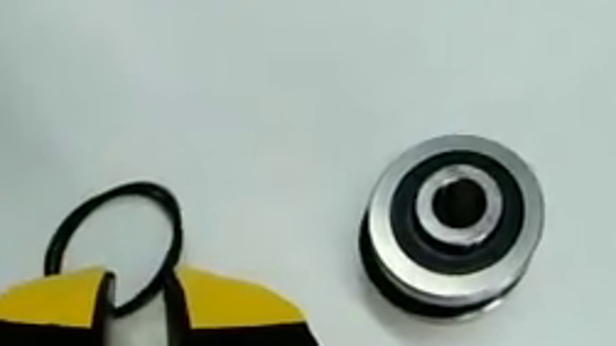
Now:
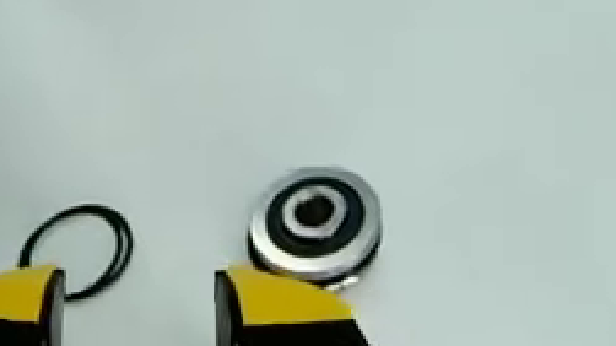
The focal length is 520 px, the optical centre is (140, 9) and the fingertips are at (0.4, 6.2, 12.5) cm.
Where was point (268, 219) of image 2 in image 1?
[394, 212]
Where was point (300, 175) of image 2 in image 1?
[434, 148]
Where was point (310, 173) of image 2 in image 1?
[447, 145]
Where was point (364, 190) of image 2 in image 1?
[521, 172]
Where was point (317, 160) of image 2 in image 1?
[437, 129]
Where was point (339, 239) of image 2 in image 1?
[492, 247]
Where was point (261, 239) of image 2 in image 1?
[384, 241]
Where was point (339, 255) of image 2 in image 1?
[489, 273]
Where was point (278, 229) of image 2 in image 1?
[409, 227]
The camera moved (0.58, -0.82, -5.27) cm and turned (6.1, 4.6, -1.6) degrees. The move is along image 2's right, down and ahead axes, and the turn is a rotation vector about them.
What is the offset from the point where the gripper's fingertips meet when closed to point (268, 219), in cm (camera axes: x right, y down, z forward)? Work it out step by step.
In image 1: (394, 212)
Lens distortion: too large to triangulate
Depth by eye ≈ 15.0 cm
Right of the camera ≈ 4.0 cm
Down from the camera ≈ 6.6 cm
From the fingertips = (right, down, depth) − fingertips = (4.0, 6.6, 15.0) − (0.4, 6.2, 12.5) = (3.6, 0.4, 2.5) cm
Between the fingers? no
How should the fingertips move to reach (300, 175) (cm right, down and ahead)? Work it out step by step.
In image 1: (434, 148)
Lens distortion: too large to triangulate
Depth by eye ≈ 16.1 cm
Right of the camera ≈ 5.3 cm
Down from the camera ≈ 5.5 cm
From the fingertips = (right, down, depth) − fingertips = (5.3, 5.5, 16.1) − (0.4, 6.2, 12.5) = (4.9, -0.7, 3.6) cm
Between the fingers? no
